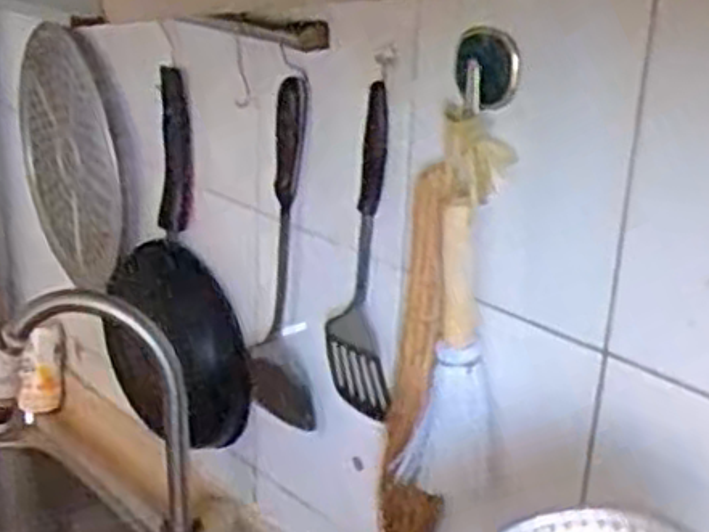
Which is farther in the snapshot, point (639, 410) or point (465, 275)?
point (465, 275)

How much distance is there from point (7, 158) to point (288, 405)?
0.518 meters

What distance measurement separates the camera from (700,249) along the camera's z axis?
26.52 inches

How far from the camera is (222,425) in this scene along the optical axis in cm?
111.7

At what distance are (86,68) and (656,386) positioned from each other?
2.316 feet

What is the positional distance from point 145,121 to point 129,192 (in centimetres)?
9.3

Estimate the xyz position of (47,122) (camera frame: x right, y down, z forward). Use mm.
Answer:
(-368, -172, 1206)

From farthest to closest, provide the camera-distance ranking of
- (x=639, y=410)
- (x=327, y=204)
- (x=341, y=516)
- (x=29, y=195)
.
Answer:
(x=29, y=195), (x=341, y=516), (x=327, y=204), (x=639, y=410)

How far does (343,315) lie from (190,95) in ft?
0.941

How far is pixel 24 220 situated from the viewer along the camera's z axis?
4.146 ft

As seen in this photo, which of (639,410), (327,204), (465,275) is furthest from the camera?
(327,204)

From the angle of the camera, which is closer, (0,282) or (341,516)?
(341,516)

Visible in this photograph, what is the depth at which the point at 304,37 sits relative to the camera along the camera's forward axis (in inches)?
34.56

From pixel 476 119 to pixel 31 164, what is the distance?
2.296 ft

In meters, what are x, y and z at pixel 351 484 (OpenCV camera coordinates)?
(-0.004, 0.211, 0.994)

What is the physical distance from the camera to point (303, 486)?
3.437 feet

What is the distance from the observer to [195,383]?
112.6cm

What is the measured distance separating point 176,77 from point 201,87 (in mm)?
31

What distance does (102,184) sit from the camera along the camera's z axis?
1.188 m

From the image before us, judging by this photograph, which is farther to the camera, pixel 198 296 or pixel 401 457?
pixel 198 296

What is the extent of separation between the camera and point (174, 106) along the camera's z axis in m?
1.037

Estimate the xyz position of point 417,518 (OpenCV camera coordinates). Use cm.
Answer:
(5.2, 21.1, 86.4)

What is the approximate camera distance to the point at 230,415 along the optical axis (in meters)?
1.107
